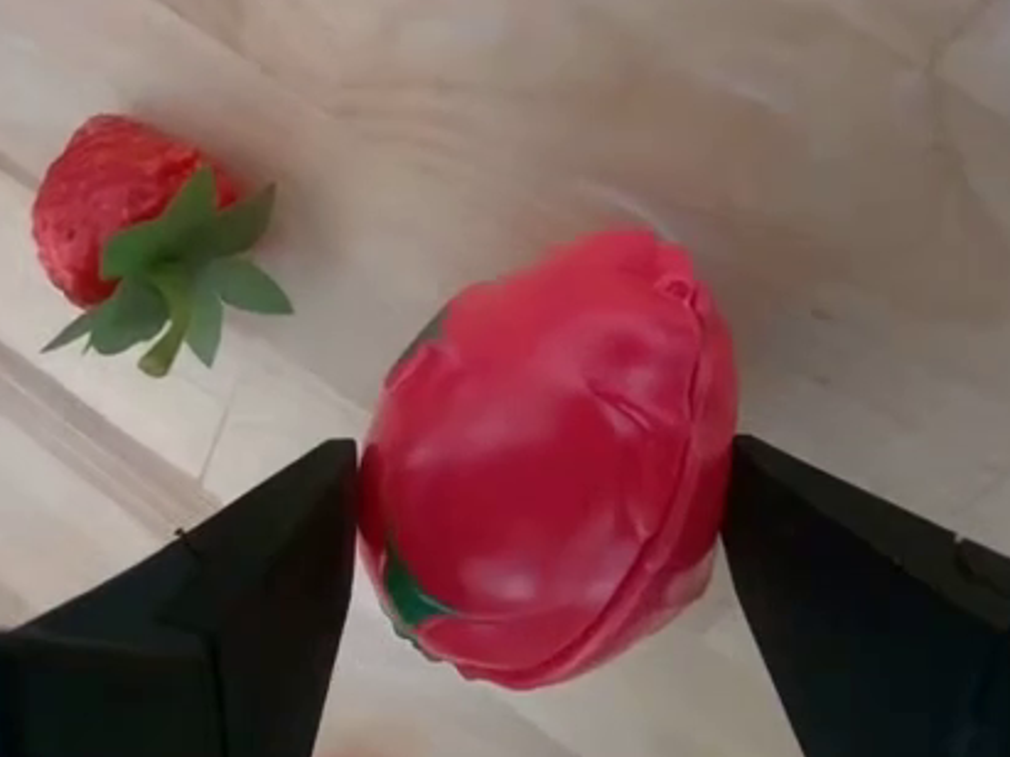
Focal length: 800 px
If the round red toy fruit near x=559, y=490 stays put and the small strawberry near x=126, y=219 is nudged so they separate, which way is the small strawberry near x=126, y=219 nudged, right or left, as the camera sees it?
left
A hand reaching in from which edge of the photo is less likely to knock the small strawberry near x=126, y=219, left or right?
right
